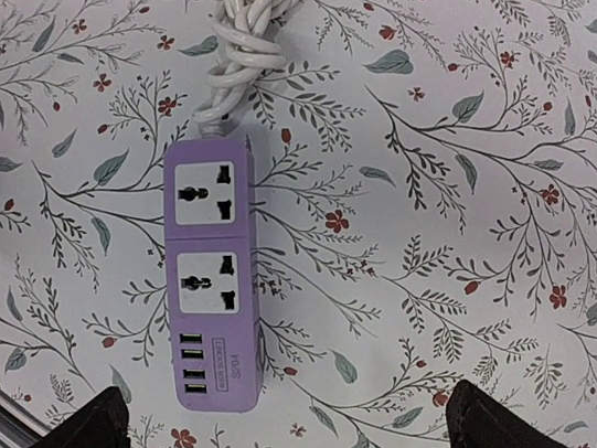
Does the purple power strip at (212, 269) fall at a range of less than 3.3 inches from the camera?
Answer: No.
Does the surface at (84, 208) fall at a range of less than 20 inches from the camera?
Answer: Yes.
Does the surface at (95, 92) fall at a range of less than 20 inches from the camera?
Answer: Yes.
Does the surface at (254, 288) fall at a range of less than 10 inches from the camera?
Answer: Yes.
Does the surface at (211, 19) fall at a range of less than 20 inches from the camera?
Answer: Yes.
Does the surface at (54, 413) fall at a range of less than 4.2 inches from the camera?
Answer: No.
